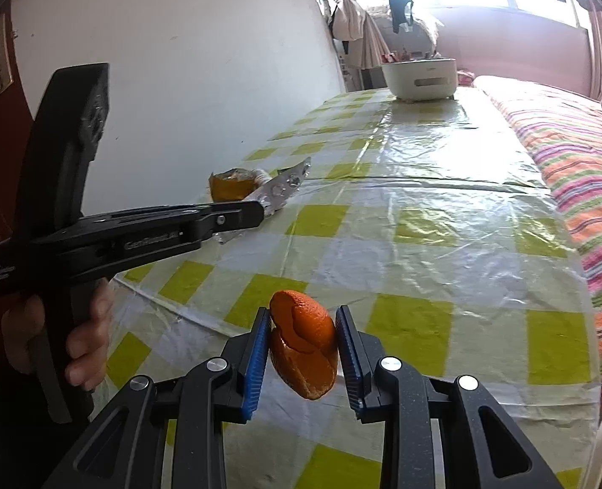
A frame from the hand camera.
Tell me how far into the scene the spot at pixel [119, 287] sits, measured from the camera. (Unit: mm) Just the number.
300
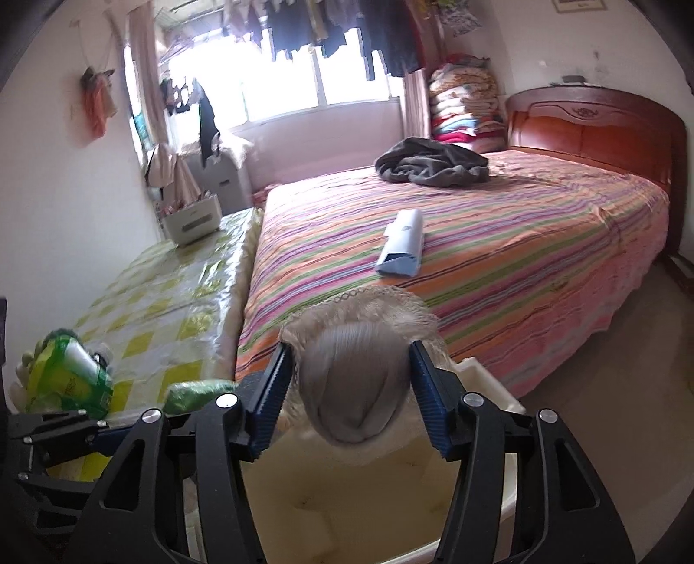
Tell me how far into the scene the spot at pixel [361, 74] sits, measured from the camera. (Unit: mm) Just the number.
2185
